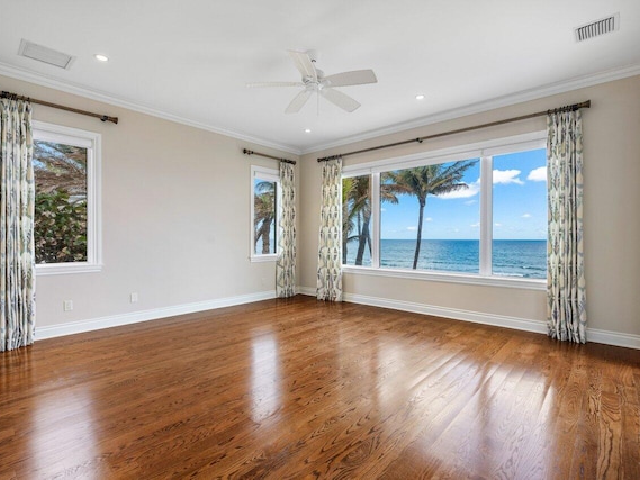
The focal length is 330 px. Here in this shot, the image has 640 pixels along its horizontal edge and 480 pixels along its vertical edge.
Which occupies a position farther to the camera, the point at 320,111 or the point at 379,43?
the point at 320,111

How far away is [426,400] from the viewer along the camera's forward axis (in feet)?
7.73

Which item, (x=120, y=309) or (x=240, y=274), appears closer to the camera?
(x=120, y=309)

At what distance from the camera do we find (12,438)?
193 cm

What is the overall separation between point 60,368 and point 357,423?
8.92ft

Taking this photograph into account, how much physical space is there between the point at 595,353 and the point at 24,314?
5.94m

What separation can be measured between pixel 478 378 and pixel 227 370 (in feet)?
7.08

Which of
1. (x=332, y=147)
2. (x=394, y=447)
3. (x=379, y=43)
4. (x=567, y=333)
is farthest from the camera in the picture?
(x=332, y=147)

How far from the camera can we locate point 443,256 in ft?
17.5

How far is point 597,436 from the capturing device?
6.24ft

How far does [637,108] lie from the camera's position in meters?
3.37

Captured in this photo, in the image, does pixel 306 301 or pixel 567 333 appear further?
pixel 306 301

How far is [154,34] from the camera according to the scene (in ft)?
9.50

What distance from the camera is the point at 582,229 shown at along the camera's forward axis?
11.8 feet

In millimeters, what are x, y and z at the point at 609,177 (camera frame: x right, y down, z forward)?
(3145, -685, 3510)

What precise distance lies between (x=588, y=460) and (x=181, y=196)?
5.13 metres

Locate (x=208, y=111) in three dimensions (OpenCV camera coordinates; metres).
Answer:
(-1.59, -1.84, 4.73)

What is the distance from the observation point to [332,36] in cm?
289

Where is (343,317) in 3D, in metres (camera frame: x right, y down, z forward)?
(0.35, 1.14, 4.81)

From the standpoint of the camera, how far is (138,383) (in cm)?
267

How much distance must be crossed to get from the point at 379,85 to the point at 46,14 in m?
3.12

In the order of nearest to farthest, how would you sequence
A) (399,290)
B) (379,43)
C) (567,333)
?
(379,43), (567,333), (399,290)

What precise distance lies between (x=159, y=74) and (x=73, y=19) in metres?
0.96
